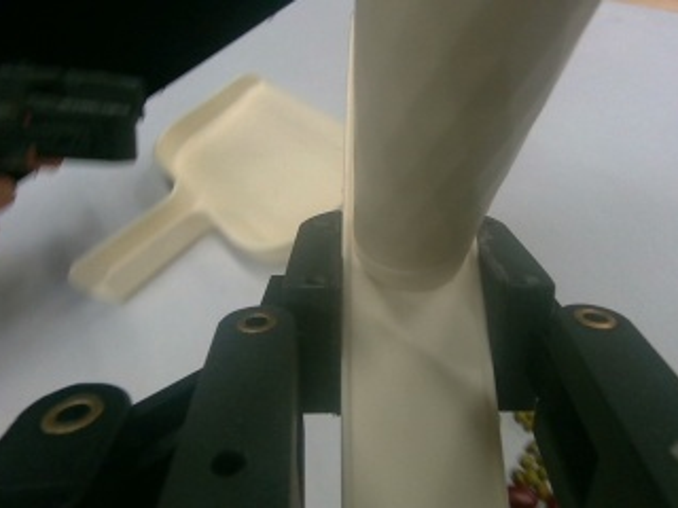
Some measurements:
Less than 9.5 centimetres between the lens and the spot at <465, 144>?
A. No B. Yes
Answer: B. Yes
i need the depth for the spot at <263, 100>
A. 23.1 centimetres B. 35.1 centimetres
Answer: B. 35.1 centimetres
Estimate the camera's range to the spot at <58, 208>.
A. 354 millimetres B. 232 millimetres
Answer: A. 354 millimetres
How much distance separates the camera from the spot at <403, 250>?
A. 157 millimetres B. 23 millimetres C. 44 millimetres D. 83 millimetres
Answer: D. 83 millimetres
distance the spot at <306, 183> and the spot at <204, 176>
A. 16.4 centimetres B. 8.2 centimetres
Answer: B. 8.2 centimetres
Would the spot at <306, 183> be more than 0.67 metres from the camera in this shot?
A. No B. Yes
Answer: A. No
